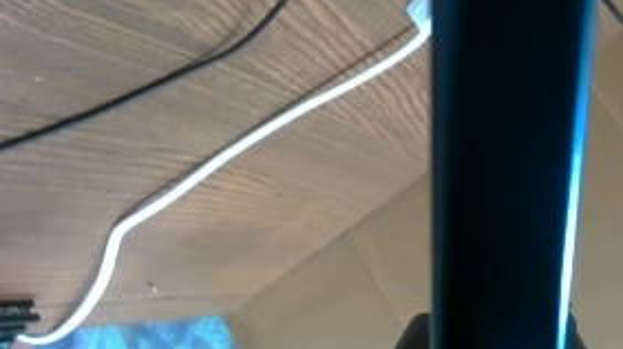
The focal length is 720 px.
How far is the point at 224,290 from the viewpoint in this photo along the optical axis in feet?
3.104

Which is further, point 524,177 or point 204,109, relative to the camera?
point 204,109

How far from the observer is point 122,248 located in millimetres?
683

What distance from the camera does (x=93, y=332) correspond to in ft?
3.725

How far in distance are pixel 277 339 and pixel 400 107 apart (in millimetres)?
446

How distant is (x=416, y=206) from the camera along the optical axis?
37.92 inches

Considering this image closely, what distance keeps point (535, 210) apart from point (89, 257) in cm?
64.7

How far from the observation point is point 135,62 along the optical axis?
17.87 inches

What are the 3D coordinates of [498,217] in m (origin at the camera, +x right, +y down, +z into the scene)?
(0.014, 0.003, 0.054)

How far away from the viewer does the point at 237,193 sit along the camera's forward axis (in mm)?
700

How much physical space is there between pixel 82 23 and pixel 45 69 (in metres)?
0.038

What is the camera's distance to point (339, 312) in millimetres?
996

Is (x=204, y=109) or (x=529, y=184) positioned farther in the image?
(x=204, y=109)

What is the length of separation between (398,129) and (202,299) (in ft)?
1.113

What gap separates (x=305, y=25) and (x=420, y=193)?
498mm

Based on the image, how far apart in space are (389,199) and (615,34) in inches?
14.59

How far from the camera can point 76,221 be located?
59.7cm

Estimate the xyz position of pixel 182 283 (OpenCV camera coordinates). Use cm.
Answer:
(-13.5, 11.7, 84.5)

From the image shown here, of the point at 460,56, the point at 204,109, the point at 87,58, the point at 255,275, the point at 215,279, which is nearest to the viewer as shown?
the point at 460,56

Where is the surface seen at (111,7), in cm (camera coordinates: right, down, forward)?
(-10.4, -8.9, 40.2)

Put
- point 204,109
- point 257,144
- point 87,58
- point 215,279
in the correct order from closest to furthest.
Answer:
point 87,58 < point 204,109 < point 257,144 < point 215,279

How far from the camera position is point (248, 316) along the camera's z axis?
105.0 cm

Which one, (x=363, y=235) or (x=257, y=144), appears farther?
(x=363, y=235)
